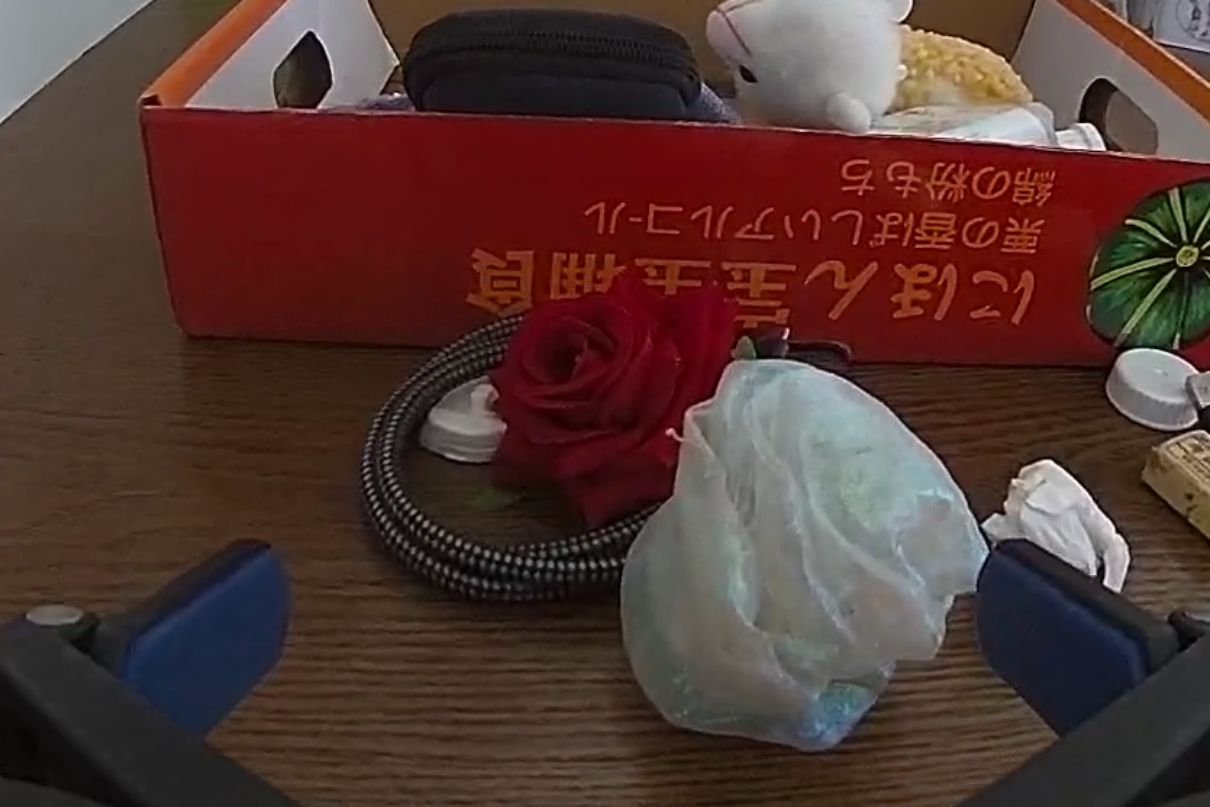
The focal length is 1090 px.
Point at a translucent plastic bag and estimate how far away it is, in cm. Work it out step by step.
Pixel: (816, 545)
Endpoints: (658, 509), (944, 627)
Span in pixels = √((944 − 658)² + (627 − 509)²) = 309 px
True span ≈ 5.2 cm
Distance = focal length × true span ÷ span in pixels = 1090 × 5.2 ÷ 309 = 18.3 cm
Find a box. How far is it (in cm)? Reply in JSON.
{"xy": [309, 219], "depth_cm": 27.0}
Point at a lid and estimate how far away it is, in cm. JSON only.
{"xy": [1146, 389], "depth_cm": 27.9}
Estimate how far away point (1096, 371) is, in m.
0.304
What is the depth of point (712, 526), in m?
0.171
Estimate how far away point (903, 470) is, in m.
0.175
